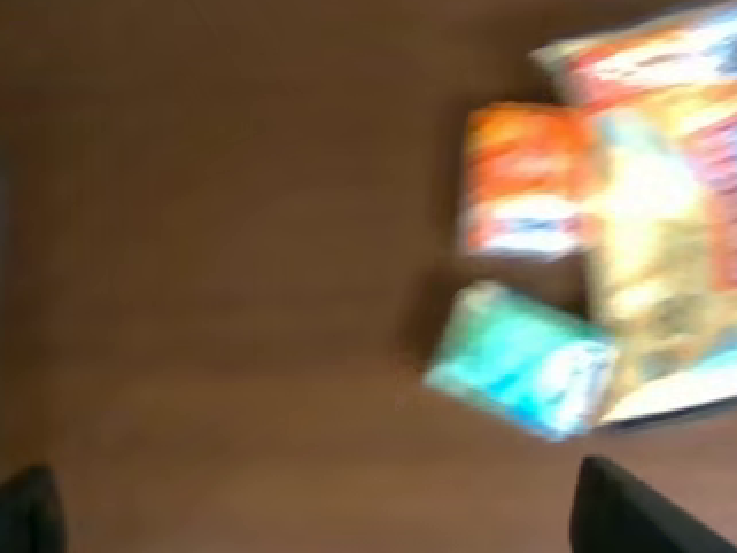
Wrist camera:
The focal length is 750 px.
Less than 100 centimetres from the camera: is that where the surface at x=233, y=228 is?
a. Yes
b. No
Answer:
a
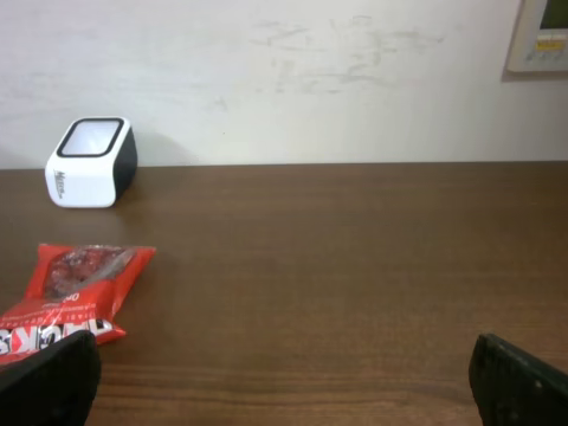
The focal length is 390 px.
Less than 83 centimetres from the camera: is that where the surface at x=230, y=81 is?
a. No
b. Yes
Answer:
b
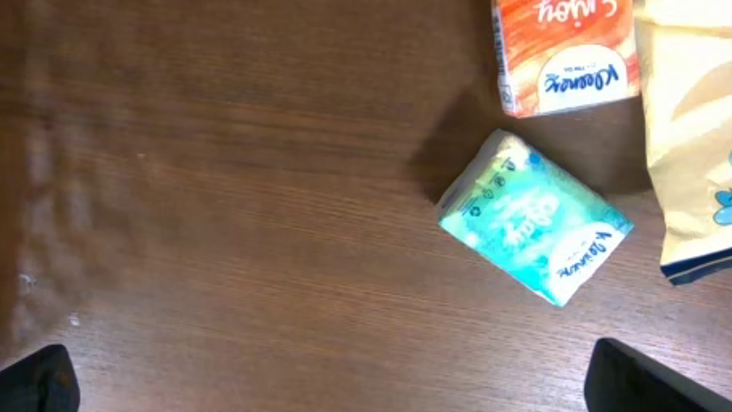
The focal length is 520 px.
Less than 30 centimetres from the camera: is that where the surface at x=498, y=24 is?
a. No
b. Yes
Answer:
b
